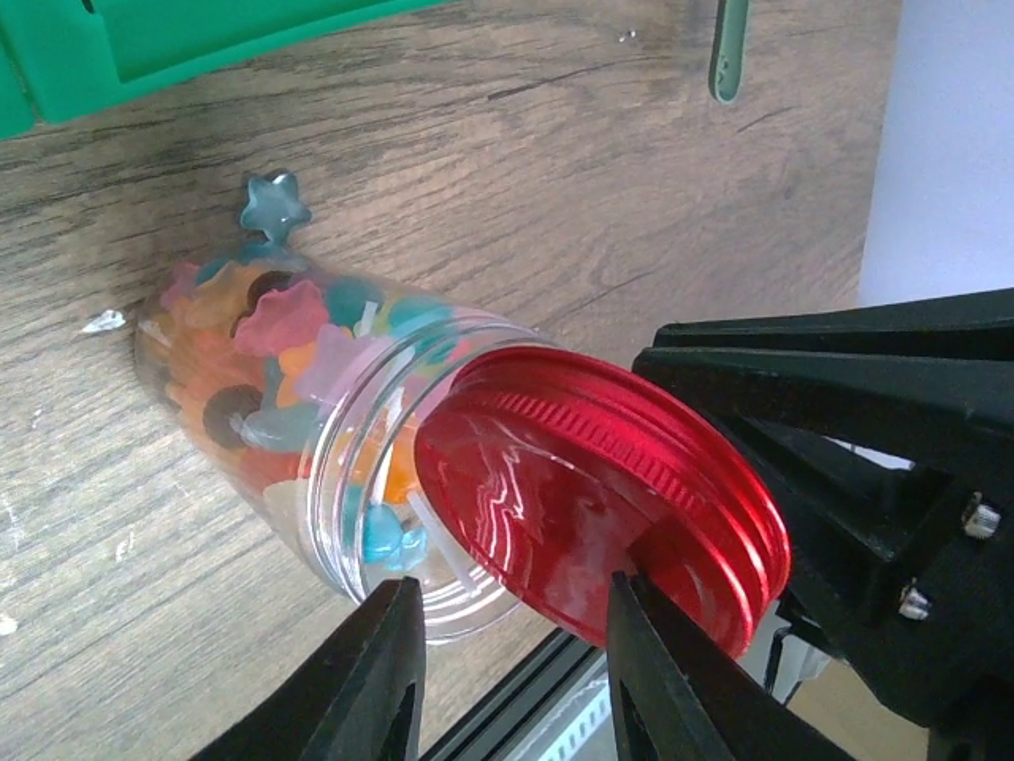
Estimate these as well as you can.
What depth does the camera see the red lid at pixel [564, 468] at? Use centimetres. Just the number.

8.9

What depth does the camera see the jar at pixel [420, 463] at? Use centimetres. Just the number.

10.8

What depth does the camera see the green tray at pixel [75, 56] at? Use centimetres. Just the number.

11.4

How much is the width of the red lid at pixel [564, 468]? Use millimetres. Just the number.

55

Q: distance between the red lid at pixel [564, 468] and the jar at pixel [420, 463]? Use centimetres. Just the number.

3.1

